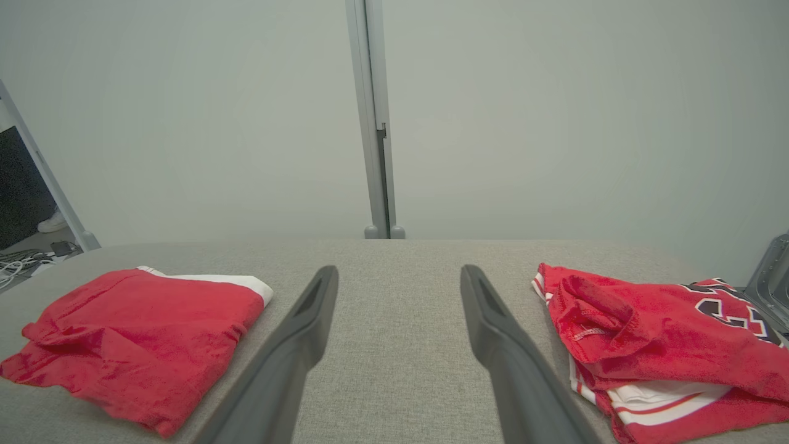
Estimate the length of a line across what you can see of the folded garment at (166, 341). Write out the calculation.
Real size ≈ 16.1 cm
Edge pixels: (56, 300), (228, 364)
Size in the image = √((228 − 56)² + (364 − 300)²) = 184 px
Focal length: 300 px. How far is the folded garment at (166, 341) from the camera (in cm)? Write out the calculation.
Distance = focal length × real size / size in the image = 300 × 16.1 / 184 = 26.2 cm
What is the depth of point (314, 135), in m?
0.753
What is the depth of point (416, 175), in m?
0.766
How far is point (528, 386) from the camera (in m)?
0.064
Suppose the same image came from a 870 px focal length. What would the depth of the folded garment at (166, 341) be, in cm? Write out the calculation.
Distance = focal length × real size / size in the image = 870 × 16.1 / 184 = 76.1 cm
